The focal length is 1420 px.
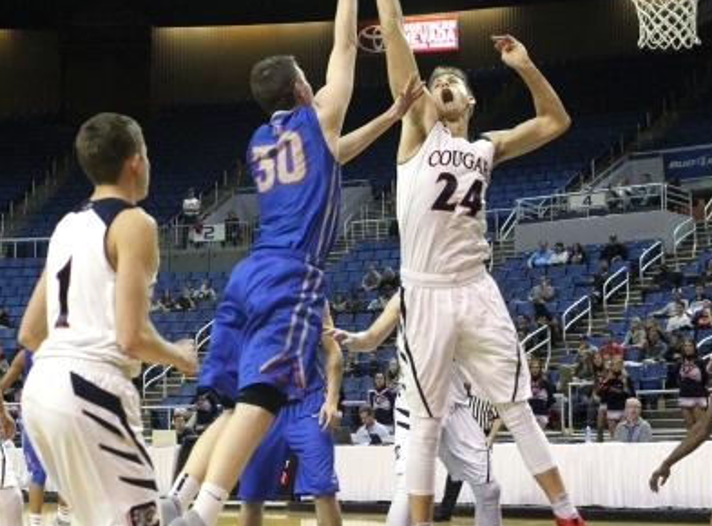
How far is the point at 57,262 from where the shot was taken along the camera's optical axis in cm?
502

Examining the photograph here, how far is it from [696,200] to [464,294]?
2397 centimetres

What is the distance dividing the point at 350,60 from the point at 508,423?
207 cm

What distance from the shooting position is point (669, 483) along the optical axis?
16572 mm

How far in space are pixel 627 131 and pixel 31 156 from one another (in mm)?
16189

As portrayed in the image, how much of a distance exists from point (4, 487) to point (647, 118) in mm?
28201

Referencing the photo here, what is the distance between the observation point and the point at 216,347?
7306mm

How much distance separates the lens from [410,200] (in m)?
7.44

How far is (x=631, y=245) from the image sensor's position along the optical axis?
26666 mm

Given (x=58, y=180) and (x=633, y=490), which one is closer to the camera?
(x=633, y=490)

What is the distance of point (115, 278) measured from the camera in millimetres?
4911

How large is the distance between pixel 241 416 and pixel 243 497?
8.01 feet

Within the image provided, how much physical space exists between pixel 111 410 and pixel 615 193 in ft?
82.2

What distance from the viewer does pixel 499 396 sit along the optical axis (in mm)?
7260

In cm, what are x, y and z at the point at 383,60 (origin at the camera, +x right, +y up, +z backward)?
(75, 561, -3923)

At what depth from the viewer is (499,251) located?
2968 centimetres

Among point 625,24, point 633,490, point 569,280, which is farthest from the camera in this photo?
point 625,24

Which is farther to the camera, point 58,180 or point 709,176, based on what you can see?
point 58,180

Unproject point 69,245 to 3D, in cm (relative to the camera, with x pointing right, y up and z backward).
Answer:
(-101, 6, -500)

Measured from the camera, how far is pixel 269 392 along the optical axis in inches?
240

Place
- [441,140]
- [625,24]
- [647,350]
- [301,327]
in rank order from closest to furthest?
[301,327]
[441,140]
[647,350]
[625,24]

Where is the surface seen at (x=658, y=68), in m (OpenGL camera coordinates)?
(7.77, 5.00, -36.35)
